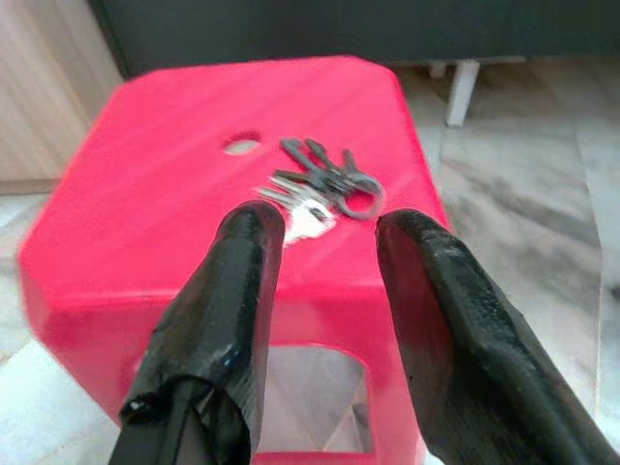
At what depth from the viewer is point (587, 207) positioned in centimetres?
88.6

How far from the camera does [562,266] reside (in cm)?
77.7

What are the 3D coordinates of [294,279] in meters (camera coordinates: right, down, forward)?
(-0.007, 0.027, 0.209)

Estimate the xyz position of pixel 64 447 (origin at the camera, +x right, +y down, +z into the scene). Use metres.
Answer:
(-0.368, 0.332, 0.595)

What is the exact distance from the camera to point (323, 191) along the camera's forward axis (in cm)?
25.1

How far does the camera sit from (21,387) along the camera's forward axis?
0.667m

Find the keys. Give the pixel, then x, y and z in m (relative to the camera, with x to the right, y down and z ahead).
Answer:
(325,185), at (0.012, -0.028, 0.252)

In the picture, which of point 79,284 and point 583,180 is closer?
point 79,284

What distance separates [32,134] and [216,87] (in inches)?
23.49

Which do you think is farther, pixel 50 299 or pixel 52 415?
pixel 52 415

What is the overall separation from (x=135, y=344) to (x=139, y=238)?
0.209 ft

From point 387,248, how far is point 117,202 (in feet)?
0.771

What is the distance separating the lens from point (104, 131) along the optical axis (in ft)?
1.117

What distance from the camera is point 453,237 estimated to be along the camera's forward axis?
75 mm

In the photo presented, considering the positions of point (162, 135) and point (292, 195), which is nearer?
point (292, 195)

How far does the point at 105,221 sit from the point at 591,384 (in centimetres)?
73.3

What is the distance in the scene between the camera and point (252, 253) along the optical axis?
0.070m

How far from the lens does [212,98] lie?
1.210ft
